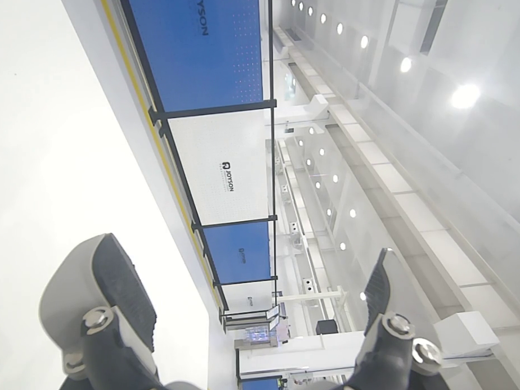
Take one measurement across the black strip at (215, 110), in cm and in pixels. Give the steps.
Actual size ≈ 85.4 cm
Edges: (157, 117), (276, 103)
Apparent size = √((276 - 157)² + (117 - 103)²) = 120 px
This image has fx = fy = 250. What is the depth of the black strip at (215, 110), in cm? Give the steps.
Distance = focal length · actual size / apparent size = 250 · 85.4 / 120 = 177.9 cm
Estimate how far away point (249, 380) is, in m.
3.473
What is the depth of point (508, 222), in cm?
282.9
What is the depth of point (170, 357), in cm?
56.3
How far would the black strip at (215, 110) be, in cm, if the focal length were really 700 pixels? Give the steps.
Distance = focal length · actual size / apparent size = 700 · 85.4 / 120 = 498.2 cm
